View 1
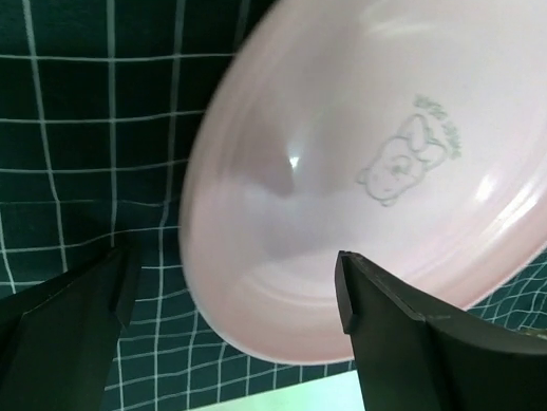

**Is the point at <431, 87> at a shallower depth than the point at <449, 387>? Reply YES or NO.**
NO

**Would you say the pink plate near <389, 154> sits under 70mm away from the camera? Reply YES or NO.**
NO

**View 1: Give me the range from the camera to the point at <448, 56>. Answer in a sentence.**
From where the picture was taken, the point at <448, 56> is about 150mm away.

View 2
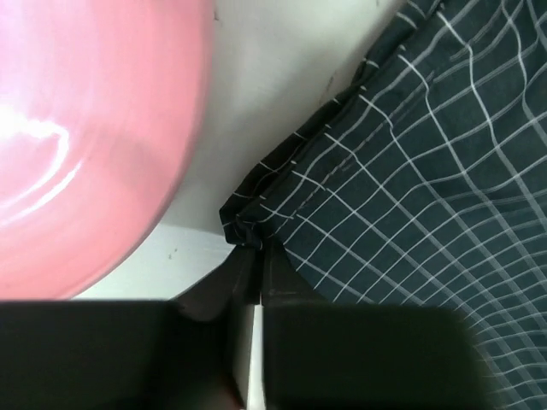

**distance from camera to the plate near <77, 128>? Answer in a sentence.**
The image puts the plate near <77, 128> at a depth of 105mm.

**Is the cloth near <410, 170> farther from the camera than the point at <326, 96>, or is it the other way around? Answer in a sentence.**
Between the cloth near <410, 170> and the point at <326, 96>, the more distant from the lens is the cloth near <410, 170>.

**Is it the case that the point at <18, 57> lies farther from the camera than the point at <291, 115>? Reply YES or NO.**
NO

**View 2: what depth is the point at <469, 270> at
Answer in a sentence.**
The camera is separated from the point at <469, 270> by 186mm.

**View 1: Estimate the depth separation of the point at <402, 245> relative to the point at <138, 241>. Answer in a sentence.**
Compared with the point at <138, 241>, the point at <402, 245> is farther from the lens by 63mm.

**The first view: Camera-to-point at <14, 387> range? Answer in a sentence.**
Relative to the camera, the point at <14, 387> sits at a depth of 75mm.

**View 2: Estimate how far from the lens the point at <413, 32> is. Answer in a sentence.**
The distance between the lens and the point at <413, 32> is 113mm.

